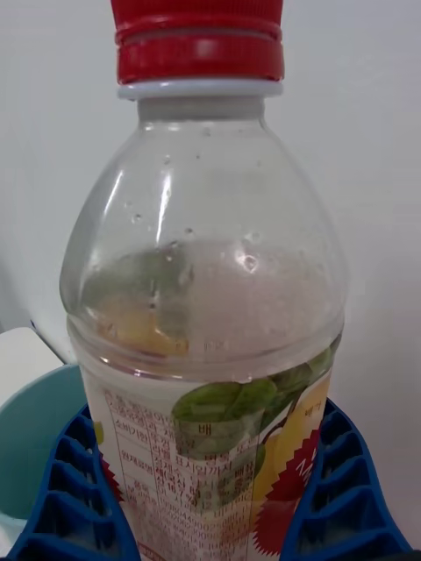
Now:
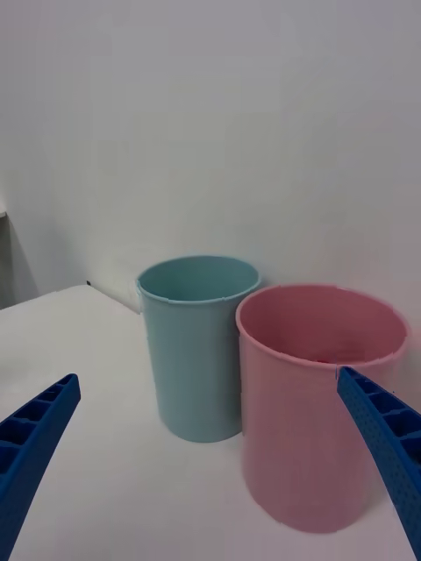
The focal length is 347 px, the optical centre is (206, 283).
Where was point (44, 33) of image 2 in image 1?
out of view
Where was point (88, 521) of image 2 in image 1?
out of view
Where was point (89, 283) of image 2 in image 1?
[32, 323]
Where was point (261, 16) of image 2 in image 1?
out of view
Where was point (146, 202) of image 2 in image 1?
[59, 255]
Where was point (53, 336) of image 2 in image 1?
out of view
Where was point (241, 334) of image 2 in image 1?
out of view
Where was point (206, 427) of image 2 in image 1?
out of view
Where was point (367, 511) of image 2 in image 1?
out of view
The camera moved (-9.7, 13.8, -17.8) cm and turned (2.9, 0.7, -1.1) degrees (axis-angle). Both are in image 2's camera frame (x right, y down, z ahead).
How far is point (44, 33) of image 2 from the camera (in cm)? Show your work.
Same point in image 1: out of view, so can't triangulate
Estimated depth: about 76.3 cm
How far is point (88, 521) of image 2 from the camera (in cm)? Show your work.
Same point in image 1: out of view, so can't triangulate
Estimated depth: about 37.8 cm
